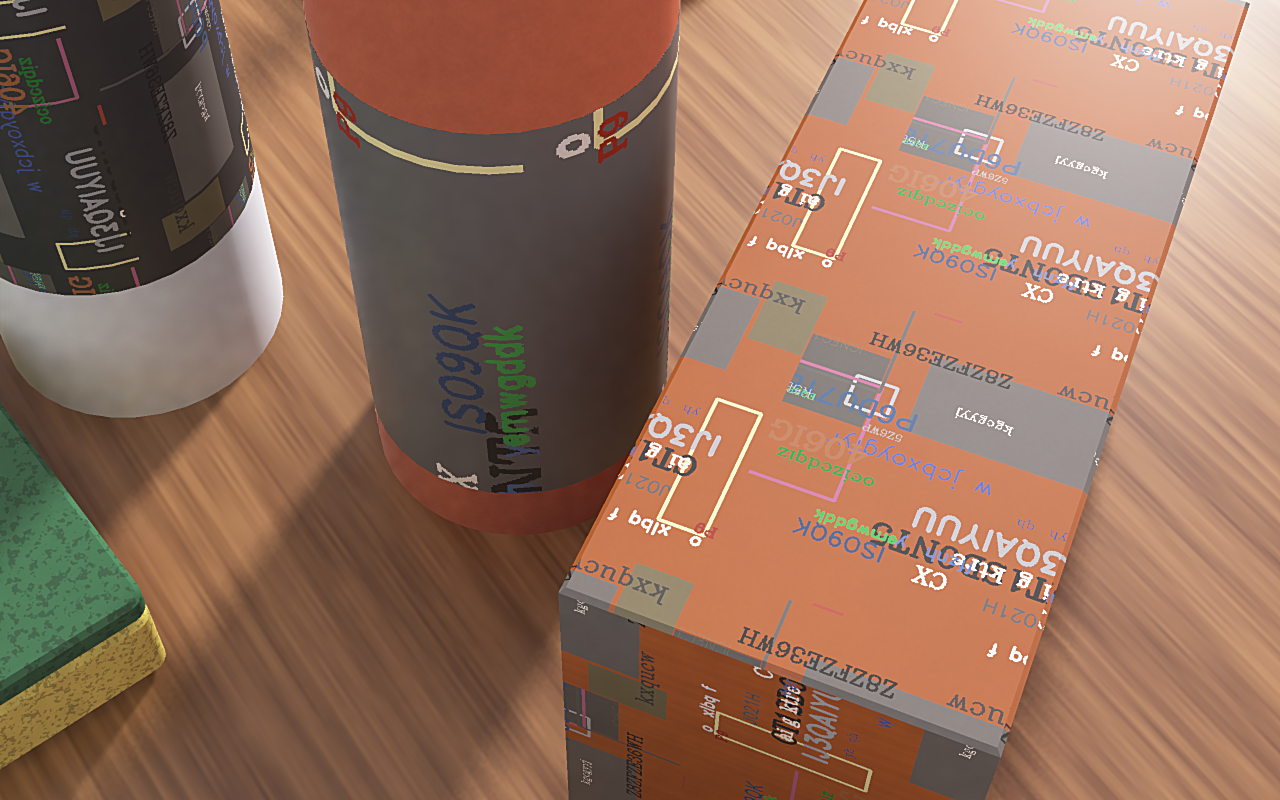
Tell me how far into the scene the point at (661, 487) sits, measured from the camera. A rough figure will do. The camera is 26 centimetres from the point at (661, 487).
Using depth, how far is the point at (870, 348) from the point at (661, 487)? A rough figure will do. Close to 4 centimetres.
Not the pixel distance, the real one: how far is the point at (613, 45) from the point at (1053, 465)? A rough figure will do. ~9 centimetres
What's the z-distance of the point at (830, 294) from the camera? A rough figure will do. It's roughly 28 centimetres from the lens.
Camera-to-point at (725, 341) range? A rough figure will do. Close to 28 centimetres.
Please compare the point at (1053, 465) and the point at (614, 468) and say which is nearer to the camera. the point at (1053, 465)
